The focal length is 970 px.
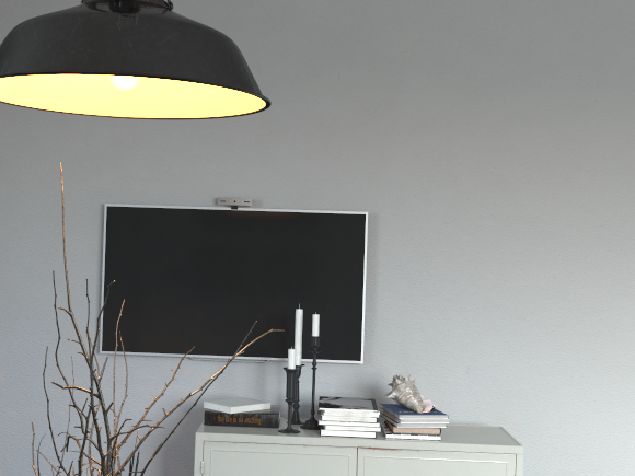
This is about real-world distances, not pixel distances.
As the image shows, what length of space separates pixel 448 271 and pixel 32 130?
1790 millimetres

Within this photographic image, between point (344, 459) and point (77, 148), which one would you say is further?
point (77, 148)

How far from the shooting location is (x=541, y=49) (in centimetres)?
395

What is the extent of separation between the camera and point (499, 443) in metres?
3.45

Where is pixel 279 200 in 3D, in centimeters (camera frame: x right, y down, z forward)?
(-15, -15, 394)

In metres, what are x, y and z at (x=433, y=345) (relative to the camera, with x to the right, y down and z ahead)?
(0.46, 0.43, 3.93)

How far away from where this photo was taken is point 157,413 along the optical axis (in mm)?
3921

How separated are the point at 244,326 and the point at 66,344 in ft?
2.43

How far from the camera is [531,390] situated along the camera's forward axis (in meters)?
3.94

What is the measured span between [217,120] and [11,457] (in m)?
1.62

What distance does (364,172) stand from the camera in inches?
155

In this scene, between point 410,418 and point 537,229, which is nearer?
point 410,418

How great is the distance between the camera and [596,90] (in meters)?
3.95

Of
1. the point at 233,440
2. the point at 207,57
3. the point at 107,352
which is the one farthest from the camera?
the point at 107,352

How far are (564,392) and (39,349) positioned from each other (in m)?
2.13

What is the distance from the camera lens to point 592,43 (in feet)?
13.0

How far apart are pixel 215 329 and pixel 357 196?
787 mm

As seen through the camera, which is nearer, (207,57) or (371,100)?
(207,57)

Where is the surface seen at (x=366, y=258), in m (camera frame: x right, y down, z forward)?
(0.19, 0.08, 3.90)

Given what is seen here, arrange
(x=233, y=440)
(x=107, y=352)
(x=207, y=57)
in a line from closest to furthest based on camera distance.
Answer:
(x=207, y=57)
(x=233, y=440)
(x=107, y=352)

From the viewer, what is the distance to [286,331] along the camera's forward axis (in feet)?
12.8

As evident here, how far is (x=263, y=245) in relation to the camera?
3894 mm

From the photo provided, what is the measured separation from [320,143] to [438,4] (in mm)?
734
